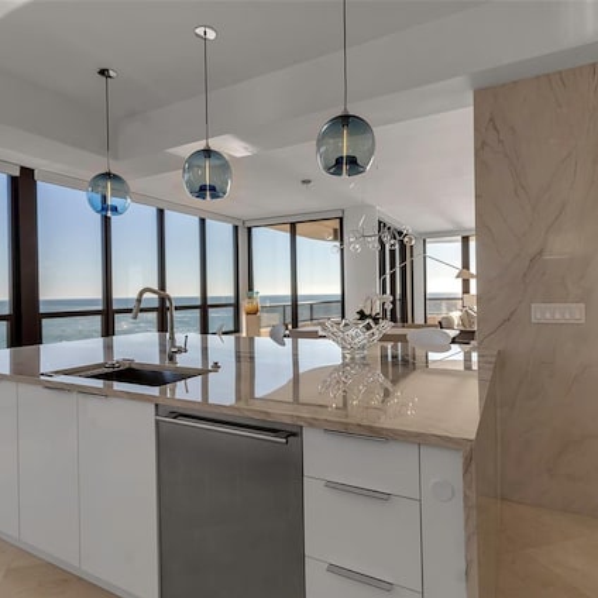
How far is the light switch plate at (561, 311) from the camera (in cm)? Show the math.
Opposite edges: (531, 313), (585, 313)
Actual span ~ 30.2 cm
Span in the image = 585 - 531 = 54 px
Focal length ~ 450 px
Distance from the camera = focal length * actual span / span in the image = 450 * 30.2 / 54 = 251.7 cm
